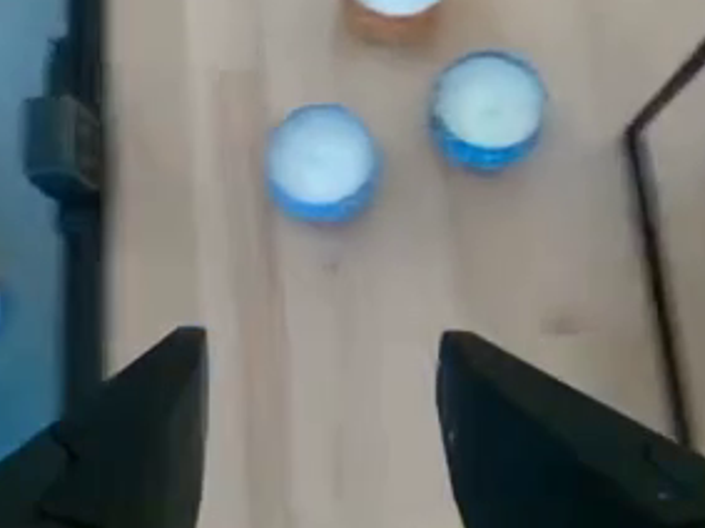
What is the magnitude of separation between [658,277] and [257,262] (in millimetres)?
216

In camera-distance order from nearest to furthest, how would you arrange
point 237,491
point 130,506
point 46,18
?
point 130,506 → point 237,491 → point 46,18

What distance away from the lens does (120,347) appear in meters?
0.443

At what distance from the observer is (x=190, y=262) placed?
0.453 m

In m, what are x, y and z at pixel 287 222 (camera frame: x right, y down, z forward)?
(-0.038, -0.024, 0.459)

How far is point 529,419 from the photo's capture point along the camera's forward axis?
0.081 metres

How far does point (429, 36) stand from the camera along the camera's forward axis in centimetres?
48.6

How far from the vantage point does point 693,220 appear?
0.464m

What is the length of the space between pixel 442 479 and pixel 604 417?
36.1 centimetres

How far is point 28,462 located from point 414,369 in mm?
383

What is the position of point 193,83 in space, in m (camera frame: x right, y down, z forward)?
(-0.097, -0.109, 0.478)

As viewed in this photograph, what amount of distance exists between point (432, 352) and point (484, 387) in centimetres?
35.7

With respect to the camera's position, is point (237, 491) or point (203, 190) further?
point (203, 190)

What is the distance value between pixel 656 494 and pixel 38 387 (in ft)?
4.241

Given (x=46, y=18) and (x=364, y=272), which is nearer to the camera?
(x=364, y=272)

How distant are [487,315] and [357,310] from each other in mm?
69

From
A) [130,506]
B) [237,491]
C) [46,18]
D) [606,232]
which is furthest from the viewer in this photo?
[46,18]

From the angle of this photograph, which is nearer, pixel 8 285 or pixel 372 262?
pixel 372 262

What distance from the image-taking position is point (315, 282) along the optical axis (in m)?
0.452

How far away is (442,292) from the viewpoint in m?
0.452

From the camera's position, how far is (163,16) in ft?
1.600

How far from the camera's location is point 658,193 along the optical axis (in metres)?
0.467

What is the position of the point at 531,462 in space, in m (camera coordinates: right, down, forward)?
(0.017, 0.019, 0.081)
